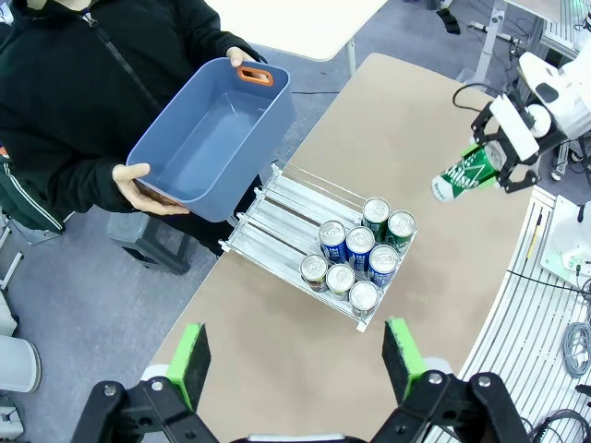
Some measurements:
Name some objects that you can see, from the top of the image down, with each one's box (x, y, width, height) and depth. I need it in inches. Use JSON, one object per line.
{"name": "white metal rack", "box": [222, 164, 151, 167], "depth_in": 30.4}
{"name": "white metal rack", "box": [459, 186, 132, 256], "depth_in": 27.0}
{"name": "gray plastic stool", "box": [107, 212, 83, 63], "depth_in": 55.9}
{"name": "blue soda can", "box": [319, 221, 28, 42], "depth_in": 23.6}
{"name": "blue soda can", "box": [346, 226, 29, 50], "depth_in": 23.0}
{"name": "blue soda can", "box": [368, 245, 31, 43], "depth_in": 22.1}
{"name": "silver soda can", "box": [300, 255, 28, 38], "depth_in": 23.6}
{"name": "silver soda can", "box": [327, 264, 29, 37], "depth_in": 22.9}
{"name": "silver soda can", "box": [349, 281, 30, 37], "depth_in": 22.1}

